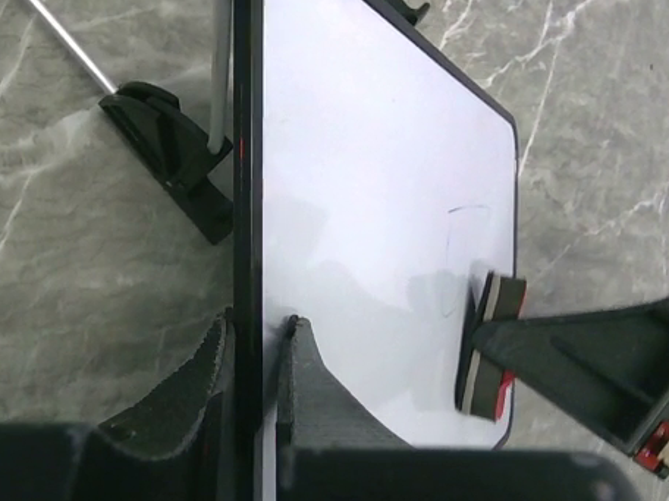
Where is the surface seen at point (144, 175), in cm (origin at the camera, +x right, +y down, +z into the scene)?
(-7.8, -3.1, 22.9)

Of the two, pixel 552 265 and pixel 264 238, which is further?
pixel 552 265

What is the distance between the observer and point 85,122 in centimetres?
21.4

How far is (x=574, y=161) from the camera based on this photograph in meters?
0.45

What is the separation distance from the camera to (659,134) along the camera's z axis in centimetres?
55.6

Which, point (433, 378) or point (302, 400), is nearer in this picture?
point (302, 400)

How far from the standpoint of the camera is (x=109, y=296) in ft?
0.72

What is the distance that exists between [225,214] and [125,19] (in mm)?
87

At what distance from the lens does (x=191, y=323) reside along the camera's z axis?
244 millimetres

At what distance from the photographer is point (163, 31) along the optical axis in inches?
9.22

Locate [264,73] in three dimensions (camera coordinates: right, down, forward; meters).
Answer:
(-0.017, -0.043, 0.140)

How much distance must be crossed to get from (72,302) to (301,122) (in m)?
0.12

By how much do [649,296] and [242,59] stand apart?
1.722 ft

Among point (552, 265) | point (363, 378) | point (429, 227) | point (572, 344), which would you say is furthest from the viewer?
point (552, 265)

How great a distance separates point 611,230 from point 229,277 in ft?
1.21

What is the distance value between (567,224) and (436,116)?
0.820ft

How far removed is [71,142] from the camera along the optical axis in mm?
210

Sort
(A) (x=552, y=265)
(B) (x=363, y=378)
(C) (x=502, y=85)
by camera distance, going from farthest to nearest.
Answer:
1. (A) (x=552, y=265)
2. (C) (x=502, y=85)
3. (B) (x=363, y=378)

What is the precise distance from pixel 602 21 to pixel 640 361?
1.097 ft

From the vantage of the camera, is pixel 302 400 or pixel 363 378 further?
pixel 363 378

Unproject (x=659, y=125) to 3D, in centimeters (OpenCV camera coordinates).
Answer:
(30.0, -11.6, 55.5)

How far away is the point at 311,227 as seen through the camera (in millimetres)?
160

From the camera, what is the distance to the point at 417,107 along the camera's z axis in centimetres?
22.3
